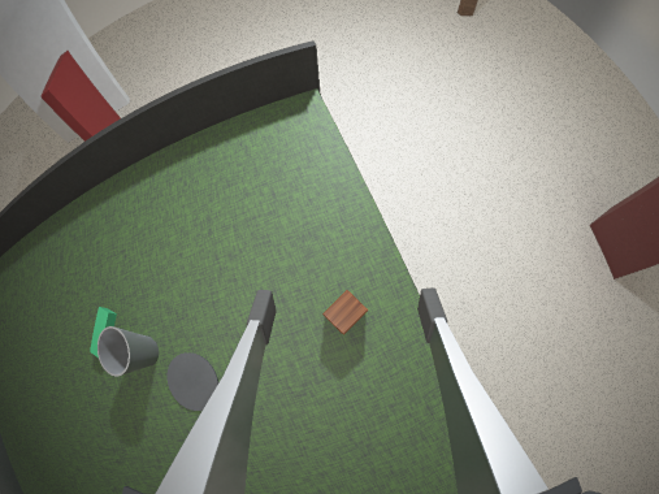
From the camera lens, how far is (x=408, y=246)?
1345 millimetres

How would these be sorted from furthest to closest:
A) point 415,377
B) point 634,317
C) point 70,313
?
1. point 634,317
2. point 70,313
3. point 415,377

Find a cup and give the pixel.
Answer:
(118, 352)

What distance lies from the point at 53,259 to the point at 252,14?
2610 mm

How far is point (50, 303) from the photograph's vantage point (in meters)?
0.486

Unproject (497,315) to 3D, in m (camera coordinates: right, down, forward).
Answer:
(0.800, 0.346, 1.221)

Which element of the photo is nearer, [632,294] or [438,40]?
[632,294]

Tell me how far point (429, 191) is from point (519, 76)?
1.454 meters

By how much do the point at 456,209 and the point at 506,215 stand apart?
299 millimetres

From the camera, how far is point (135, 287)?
0.488m

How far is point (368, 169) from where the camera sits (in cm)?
147.0

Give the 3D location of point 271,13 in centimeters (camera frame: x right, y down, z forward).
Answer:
(-58.3, -207.0, 199.2)

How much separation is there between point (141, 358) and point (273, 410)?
23.3 centimetres

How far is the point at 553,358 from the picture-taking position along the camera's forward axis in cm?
112.5

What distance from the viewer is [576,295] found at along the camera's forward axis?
1.199 metres

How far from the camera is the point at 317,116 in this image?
0.571 metres

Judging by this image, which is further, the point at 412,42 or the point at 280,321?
the point at 412,42

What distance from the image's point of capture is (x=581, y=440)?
953 mm

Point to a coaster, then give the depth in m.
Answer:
(191, 380), 0.434 m

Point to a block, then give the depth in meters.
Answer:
(345,312), 0.408 meters
